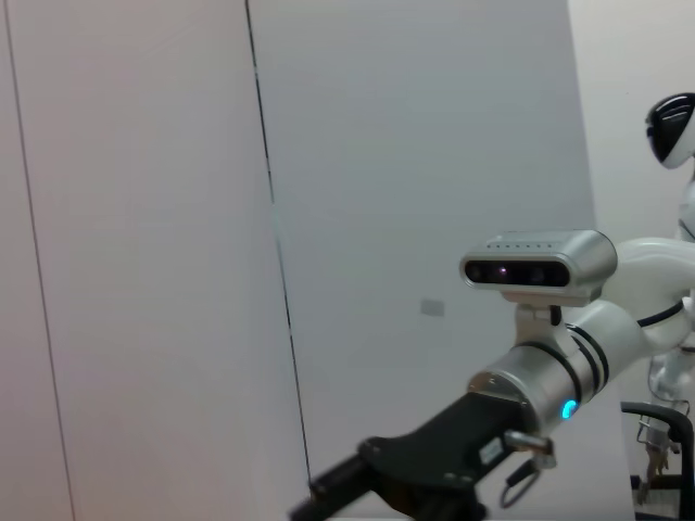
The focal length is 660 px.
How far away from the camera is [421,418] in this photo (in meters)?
0.842

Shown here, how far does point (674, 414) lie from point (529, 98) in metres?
0.888

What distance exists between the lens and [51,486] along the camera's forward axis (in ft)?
1.661

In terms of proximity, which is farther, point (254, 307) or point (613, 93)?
point (613, 93)

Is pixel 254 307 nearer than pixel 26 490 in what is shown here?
No

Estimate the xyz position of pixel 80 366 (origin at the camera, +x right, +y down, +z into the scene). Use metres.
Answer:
(-0.213, 0.085, 0.548)

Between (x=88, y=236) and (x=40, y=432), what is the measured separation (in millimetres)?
167

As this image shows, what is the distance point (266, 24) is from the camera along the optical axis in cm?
89.6

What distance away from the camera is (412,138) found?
0.836m

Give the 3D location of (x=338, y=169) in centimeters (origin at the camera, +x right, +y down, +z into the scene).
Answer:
(-0.2, -12.3, 86.9)

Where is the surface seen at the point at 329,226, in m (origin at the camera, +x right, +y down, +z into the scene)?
(-0.014, -0.049, 0.875)

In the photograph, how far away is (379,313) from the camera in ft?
2.811

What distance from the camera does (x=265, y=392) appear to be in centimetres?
81.8

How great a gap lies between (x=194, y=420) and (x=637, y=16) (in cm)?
235.4

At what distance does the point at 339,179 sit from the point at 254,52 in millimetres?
213

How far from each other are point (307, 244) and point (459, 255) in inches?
7.99

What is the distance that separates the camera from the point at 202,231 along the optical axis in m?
0.735

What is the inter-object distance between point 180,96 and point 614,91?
2111mm

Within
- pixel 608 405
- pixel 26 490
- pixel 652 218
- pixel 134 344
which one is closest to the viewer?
pixel 26 490

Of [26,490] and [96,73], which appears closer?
[26,490]

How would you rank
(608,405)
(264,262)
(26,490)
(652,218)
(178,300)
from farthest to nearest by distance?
(652,218), (264,262), (608,405), (178,300), (26,490)

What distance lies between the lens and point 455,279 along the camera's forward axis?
2.704ft

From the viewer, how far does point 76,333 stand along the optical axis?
548mm
